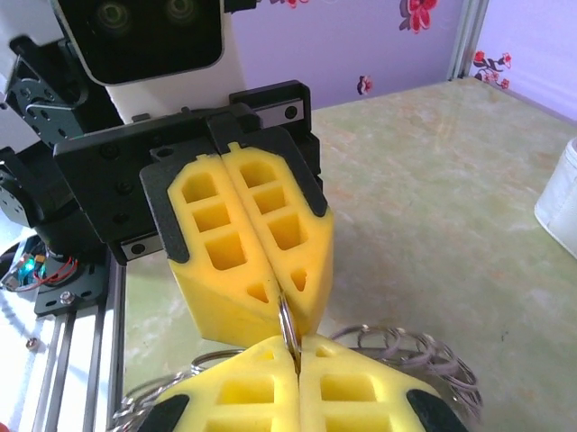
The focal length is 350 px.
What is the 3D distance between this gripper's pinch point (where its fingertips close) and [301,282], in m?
0.019

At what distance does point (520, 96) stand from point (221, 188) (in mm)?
763

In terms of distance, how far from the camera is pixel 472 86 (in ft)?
2.305

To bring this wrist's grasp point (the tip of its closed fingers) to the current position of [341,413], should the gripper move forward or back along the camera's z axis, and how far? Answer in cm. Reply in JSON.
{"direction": "back", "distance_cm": 3.5}

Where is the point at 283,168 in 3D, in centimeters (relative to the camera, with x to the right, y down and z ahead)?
(-0.2, -1.6, 11.6)

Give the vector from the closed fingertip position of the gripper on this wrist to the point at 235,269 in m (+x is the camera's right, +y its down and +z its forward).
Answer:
(-0.017, -0.022, 0.003)

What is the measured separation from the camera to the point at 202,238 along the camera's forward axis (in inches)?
3.96

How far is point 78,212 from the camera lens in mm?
383

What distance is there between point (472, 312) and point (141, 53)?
0.344 metres

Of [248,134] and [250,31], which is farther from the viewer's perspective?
[250,31]

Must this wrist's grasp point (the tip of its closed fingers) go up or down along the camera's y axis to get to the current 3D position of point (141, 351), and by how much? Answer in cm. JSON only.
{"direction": "down", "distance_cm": 9.0}

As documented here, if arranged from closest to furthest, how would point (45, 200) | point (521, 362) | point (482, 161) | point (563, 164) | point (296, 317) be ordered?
1. point (296, 317)
2. point (521, 362)
3. point (45, 200)
4. point (563, 164)
5. point (482, 161)

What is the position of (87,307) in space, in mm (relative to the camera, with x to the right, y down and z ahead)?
(-215, 96, 367)

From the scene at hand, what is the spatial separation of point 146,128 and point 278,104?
5.7 cm

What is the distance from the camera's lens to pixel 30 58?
0.662 ft

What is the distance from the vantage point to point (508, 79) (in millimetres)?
701

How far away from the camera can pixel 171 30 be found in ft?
0.357

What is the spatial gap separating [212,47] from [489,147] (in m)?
0.537

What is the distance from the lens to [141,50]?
0.364 feet

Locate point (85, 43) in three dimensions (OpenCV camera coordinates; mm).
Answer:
(-62, -52, 104)

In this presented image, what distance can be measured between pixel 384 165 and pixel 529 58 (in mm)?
395

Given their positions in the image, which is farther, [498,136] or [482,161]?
[498,136]

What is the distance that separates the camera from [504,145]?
539mm

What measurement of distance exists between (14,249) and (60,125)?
325 millimetres

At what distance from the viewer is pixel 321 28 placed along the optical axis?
670mm

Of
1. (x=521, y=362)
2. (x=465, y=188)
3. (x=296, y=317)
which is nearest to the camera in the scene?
(x=296, y=317)

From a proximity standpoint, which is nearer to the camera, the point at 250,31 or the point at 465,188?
the point at 465,188
